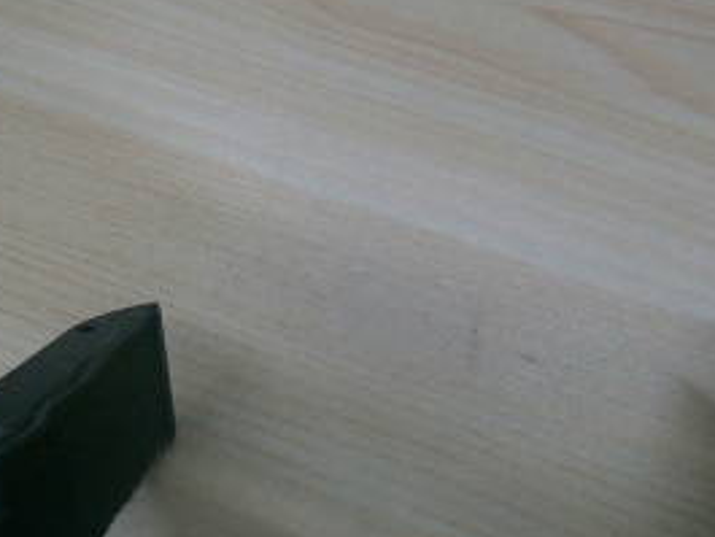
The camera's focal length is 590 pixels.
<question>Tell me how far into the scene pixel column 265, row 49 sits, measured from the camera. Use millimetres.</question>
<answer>142 millimetres</answer>
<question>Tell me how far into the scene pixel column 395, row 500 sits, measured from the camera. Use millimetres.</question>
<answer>93 millimetres</answer>
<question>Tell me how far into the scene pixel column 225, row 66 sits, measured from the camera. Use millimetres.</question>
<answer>141 millimetres</answer>
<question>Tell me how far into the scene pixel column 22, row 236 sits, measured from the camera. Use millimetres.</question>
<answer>122 millimetres</answer>
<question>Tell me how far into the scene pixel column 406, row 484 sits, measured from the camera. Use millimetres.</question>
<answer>93 millimetres</answer>
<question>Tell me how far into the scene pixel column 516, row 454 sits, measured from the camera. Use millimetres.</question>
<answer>94 millimetres</answer>
